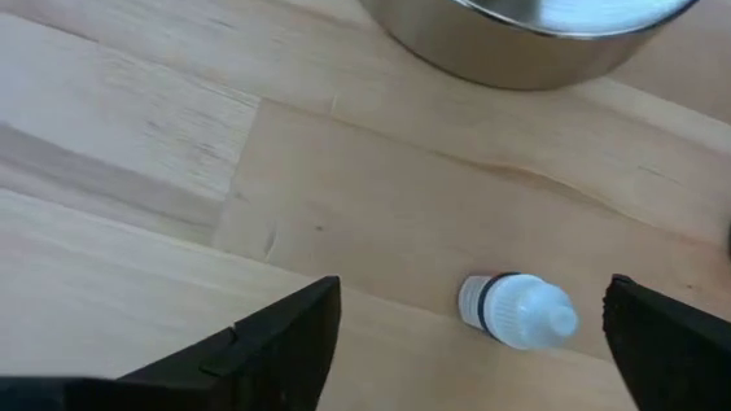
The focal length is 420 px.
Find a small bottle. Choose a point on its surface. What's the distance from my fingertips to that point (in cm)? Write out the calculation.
Where the fingertips would meet: pixel (457, 294), depth ≈ 11.0 cm
Small bottle: pixel (513, 306), depth ≈ 9.7 cm
Ahead = object depth − fingertip depth = 9.7 − 11.0 = -1.3 cm
Right of the fingertips ≈ 1.2 cm
Down from the fingertips ≈ 0.1 cm
Distance = √(ahead² + right² + down²) = √((-1.3)² + 1.2² + 0.1²) = 1.8 cm
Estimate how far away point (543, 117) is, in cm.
14.6
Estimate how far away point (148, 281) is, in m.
0.120
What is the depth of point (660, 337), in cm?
7.6
